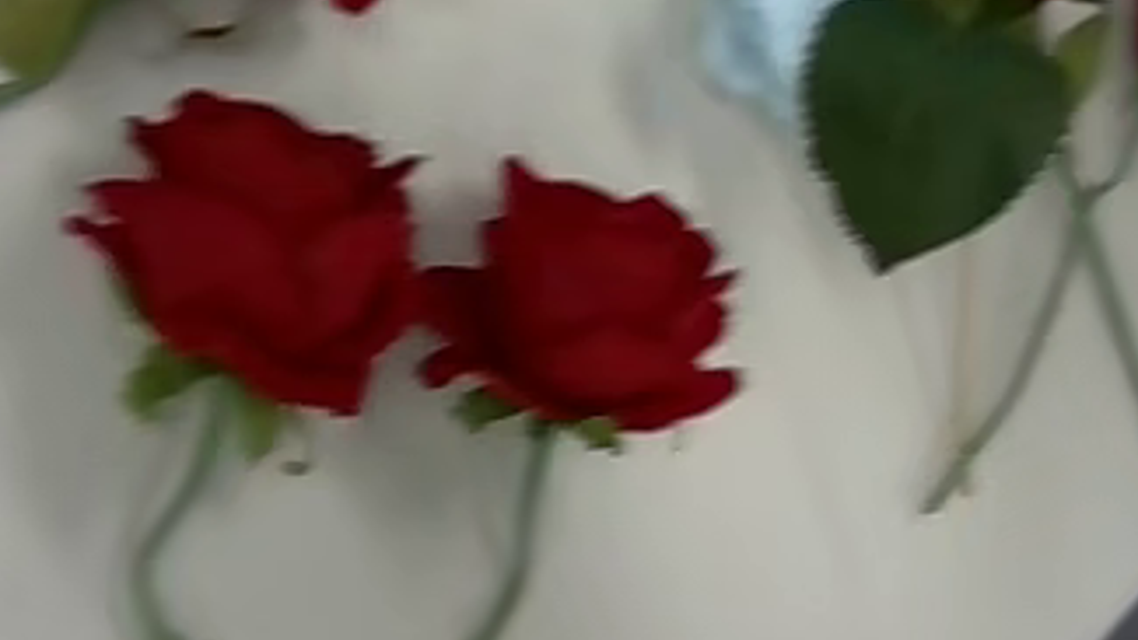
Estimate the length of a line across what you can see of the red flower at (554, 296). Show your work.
Real size ~ 8.2 cm
Opposite edges: (446, 269), (718, 339)
Size in pixels = sqrt((718 - 446)**2 + (339 - 269)**2) = 281 px
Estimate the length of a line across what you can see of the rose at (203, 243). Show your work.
Real size ~ 8.0 cm
Opposite edges: (71, 224), (414, 274)
Size in pixels = sqrt((414 - 71)**2 + (274 - 224)**2) = 347 px
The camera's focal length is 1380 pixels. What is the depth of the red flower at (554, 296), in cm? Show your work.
Distance from the camera = focal length * real size / size in pixels = 1380 * 8.2 / 281 = 40.3 cm
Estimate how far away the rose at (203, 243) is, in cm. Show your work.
Distance from the camera = focal length * real size / size in pixels = 1380 * 8.0 / 347 = 31.8 cm
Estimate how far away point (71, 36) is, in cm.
33.0
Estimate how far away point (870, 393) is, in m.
0.534
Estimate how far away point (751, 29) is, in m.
0.450
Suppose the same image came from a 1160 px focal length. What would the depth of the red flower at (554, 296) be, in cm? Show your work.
Distance from the camera = focal length * real size / size in pixels = 1160 * 8.2 / 281 = 33.9 cm
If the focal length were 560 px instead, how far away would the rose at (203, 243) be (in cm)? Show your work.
Distance from the camera = focal length * real size / size in pixels = 560 * 8.0 / 347 = 12.9 cm
